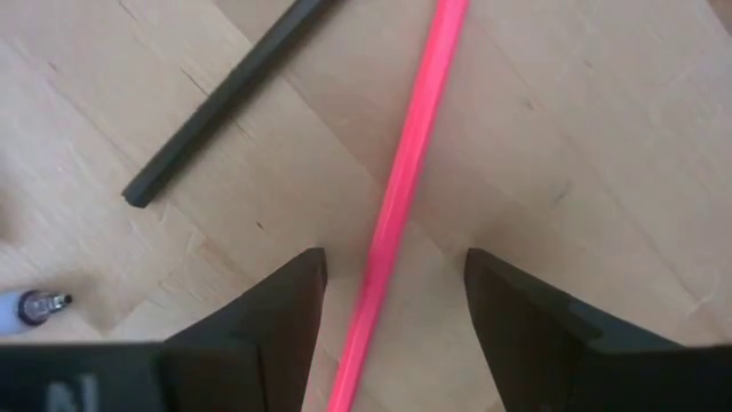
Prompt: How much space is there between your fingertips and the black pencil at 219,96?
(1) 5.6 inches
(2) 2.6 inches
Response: (2) 2.6 inches

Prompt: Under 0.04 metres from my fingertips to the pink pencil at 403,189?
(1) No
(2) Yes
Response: (2) Yes

